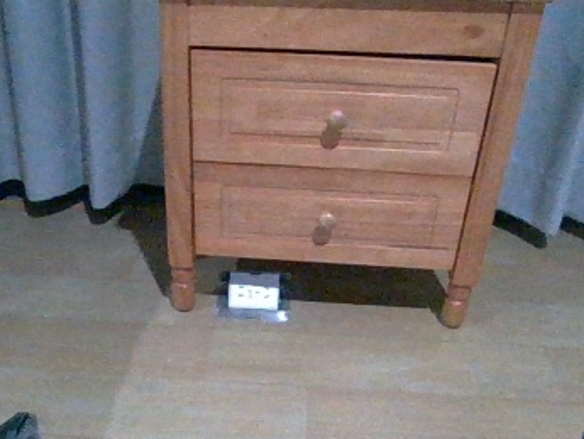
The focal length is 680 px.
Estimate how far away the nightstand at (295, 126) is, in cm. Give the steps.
Real size ≈ 43.1 cm
Edge pixels: (164, 119), (512, 140)
Apparent size = √((512 − 164)² + (140 − 119)²) = 349 px
Depth = focal length × real size ÷ apparent size = 680 × 43.1 ÷ 349 = 84.0 cm
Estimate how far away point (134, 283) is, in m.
1.117
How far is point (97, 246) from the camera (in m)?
1.218
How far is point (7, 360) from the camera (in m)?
0.943
